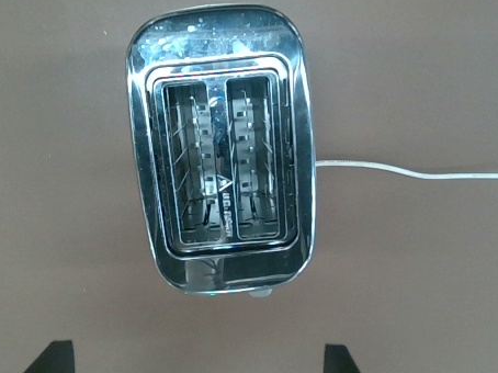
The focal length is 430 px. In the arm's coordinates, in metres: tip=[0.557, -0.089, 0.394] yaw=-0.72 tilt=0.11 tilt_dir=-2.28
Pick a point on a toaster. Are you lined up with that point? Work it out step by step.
Toaster: pixel (223, 181)
Where the gripper would land: (216, 208)
Offset right in the image ≈ 0.007 m
Offset up in the image ≈ 0.025 m
Image right, in the arm's axes = (cos(yaw), sin(yaw)) = (cos(-0.72), sin(-0.72)) = (0.752, -0.659)
Image up, in the arm's axes = (-sin(yaw), cos(yaw)) = (0.659, 0.752)
Move = offset right × image right + offset up × image up = 0.007 × (0.752, -0.659) + 0.025 × (0.659, 0.752) = (0.022, 0.014) m
Target = tip + move = (0.557, -0.089) + (0.022, 0.014) = (0.579, -0.075) m
Distance to move = √(0.022² + 0.014²) = 0.026 m
Lined up (within 0.02 m)? 0.026 ≥ 0.02, so no
